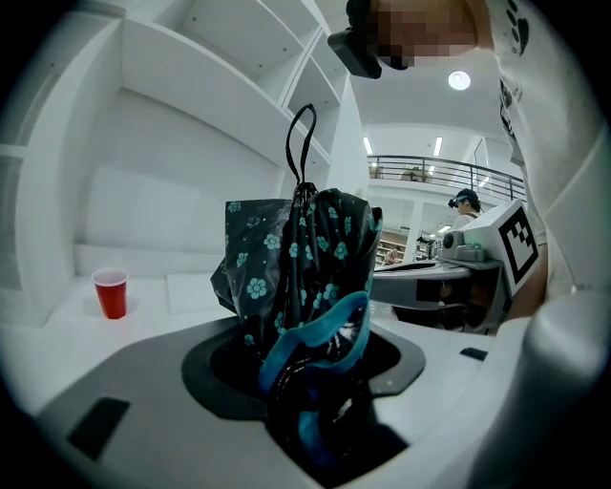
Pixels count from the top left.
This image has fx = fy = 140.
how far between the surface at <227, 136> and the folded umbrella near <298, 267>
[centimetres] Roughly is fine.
Looks like 59 centimetres.

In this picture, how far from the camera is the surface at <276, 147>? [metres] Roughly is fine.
It's roughly 0.48 metres from the lens.

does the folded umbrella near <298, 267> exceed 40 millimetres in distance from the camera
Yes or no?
yes

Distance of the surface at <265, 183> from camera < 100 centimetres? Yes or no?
yes

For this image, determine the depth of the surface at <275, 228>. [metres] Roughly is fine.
0.10 metres, roughly.

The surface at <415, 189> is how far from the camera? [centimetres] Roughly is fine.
Around 289 centimetres.

